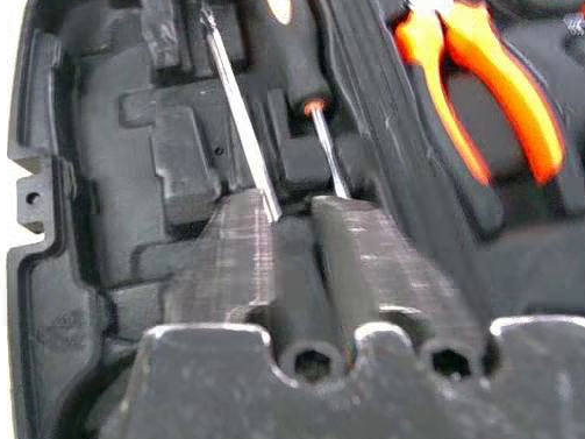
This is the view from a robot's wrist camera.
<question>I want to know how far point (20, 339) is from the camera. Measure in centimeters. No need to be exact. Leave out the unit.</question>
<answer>14</answer>
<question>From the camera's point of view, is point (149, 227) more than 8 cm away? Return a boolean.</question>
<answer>true</answer>
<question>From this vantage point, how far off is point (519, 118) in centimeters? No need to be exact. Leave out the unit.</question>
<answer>18</answer>
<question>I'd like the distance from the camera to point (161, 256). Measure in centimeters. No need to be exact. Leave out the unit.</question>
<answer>17</answer>
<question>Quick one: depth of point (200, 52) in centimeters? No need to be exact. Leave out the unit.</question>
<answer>20</answer>
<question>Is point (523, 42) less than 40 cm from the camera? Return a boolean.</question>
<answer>true</answer>
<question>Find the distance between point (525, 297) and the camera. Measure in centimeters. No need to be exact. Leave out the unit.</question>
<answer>15</answer>
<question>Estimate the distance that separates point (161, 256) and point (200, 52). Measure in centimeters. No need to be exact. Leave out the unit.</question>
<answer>9</answer>
